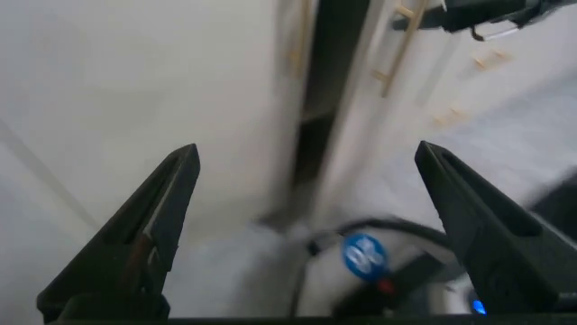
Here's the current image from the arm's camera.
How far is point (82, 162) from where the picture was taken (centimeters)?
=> 36.1 cm.
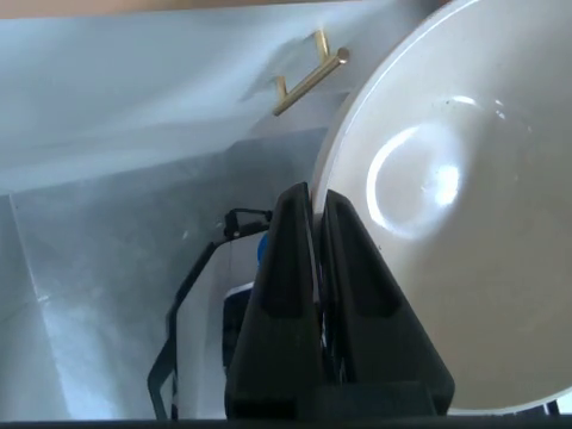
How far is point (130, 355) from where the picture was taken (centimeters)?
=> 86.5 cm.
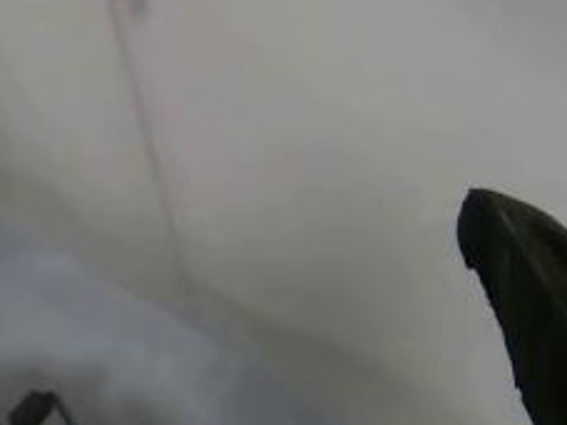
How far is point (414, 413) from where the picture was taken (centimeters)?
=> 55.1 cm.
